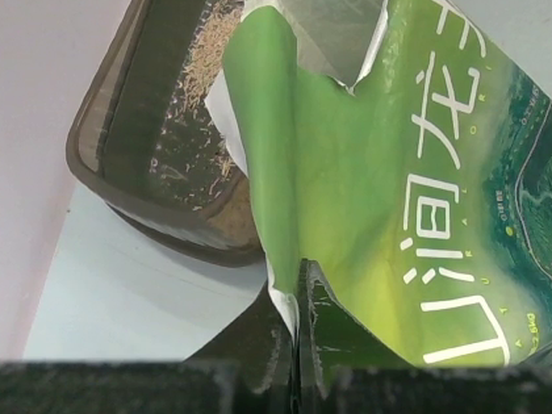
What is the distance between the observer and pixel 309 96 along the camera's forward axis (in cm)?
14.4

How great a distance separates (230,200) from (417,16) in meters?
0.21

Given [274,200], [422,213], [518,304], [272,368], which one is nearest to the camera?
[272,368]

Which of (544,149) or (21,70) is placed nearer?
(544,149)

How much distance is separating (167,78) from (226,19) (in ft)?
0.29

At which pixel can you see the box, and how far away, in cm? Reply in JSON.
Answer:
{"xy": [128, 130], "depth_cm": 53.2}

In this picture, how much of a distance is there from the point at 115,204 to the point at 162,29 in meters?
0.20

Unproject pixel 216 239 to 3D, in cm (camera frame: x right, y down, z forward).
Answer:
(-4.4, 2.4, 38.7)

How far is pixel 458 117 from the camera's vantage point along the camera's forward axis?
20.8 cm

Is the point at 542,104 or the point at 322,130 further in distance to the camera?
the point at 542,104

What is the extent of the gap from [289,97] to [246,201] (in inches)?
9.47

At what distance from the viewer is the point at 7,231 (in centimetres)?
60.7

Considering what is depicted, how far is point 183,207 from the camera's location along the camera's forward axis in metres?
0.53

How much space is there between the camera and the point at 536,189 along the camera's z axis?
25.0 centimetres

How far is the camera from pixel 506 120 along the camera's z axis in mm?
231

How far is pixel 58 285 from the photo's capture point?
0.63 metres

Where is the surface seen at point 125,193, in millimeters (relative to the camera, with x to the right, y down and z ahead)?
(-122, -11, 423)

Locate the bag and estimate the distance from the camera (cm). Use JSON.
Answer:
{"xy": [417, 170], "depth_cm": 19.0}

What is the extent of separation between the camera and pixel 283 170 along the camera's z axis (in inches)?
4.81
